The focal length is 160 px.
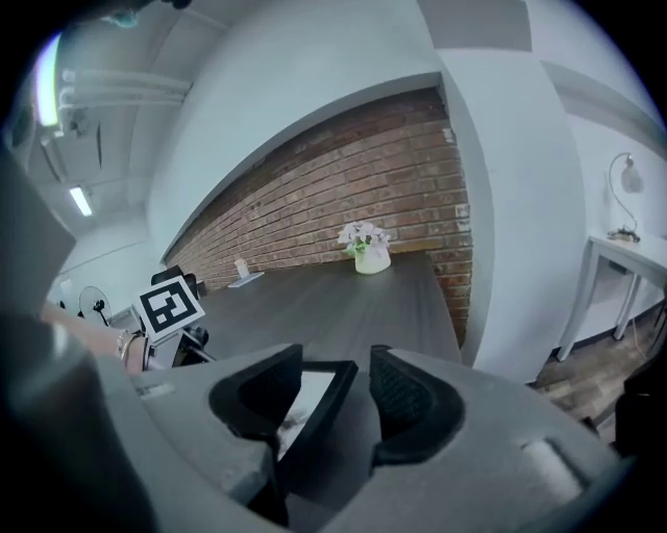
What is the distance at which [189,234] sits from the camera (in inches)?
62.16

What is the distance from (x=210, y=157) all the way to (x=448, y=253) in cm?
154.9

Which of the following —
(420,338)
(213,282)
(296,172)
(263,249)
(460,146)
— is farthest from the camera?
(213,282)

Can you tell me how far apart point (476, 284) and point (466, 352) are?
14.65 inches

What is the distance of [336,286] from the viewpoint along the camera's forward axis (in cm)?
50.0

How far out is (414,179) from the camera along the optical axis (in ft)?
1.794

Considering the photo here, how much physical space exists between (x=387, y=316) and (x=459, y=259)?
52.4 cm

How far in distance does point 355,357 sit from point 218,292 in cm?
96.5

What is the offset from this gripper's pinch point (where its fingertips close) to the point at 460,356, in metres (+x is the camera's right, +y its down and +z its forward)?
(0.176, 0.068, 0.054)

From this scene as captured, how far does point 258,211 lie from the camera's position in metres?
0.940

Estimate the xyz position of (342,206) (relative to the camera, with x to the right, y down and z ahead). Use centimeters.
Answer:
(3.8, -28.4, 71.3)

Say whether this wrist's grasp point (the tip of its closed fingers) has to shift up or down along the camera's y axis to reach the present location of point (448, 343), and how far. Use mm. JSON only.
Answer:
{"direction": "down", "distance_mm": 60}

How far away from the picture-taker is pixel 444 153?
1.507 ft

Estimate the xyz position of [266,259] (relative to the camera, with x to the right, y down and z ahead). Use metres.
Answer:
(-0.477, -0.050, 1.052)

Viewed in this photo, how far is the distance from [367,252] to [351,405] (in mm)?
423

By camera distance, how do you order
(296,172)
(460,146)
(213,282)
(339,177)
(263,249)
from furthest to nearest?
(213,282), (263,249), (296,172), (339,177), (460,146)

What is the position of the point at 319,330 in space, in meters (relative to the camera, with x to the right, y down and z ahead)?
(-0.030, 0.130, 0.306)

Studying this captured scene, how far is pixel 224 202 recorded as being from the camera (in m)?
1.061

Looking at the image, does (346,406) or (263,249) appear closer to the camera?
(346,406)

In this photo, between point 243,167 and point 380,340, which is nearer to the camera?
point 380,340

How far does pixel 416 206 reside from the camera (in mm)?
580

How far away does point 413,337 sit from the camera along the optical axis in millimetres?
223

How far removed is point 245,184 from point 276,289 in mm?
803

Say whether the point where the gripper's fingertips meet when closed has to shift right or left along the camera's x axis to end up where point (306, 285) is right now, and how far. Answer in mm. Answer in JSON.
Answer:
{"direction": "left", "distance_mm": 95}

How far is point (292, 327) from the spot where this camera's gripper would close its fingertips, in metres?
0.262

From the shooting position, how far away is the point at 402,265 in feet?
1.727

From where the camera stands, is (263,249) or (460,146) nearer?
(460,146)
